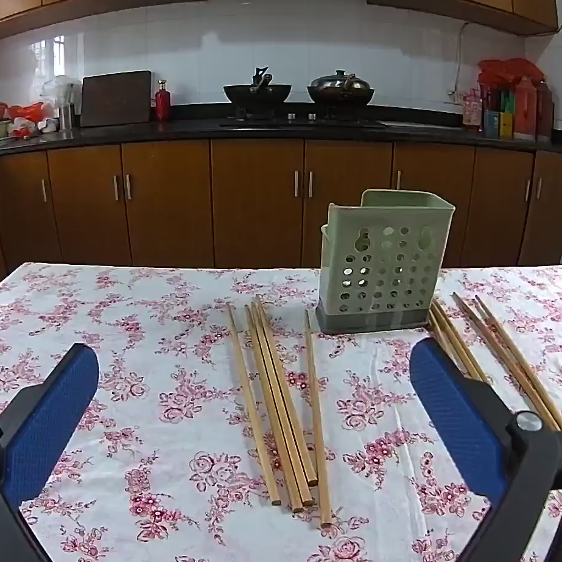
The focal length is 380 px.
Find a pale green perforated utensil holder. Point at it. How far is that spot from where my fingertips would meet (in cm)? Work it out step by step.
Where the fingertips would meet: at (253, 334), depth: about 13.1 cm
Pale green perforated utensil holder: at (382, 265), depth: about 34.8 cm
Forward = object depth - fingertip depth = 34.8 - 13.1 = 21.7 cm
Right of the fingertips: about 12.4 cm
Down from the fingertips: about -0.7 cm
Total distance = sqrt(forward^2 + right^2 + down^2) = sqrt(21.7^2 + 12.4^2 + (-0.7)^2) = 25.0 cm
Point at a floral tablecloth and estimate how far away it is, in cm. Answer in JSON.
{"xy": [147, 389], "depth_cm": 29.2}
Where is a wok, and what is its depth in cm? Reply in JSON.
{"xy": [257, 91], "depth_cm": 146.5}
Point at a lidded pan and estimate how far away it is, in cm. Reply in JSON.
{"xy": [340, 89], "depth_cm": 149.9}
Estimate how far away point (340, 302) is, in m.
0.363
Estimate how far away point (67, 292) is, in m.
0.443
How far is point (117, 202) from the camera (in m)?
1.487
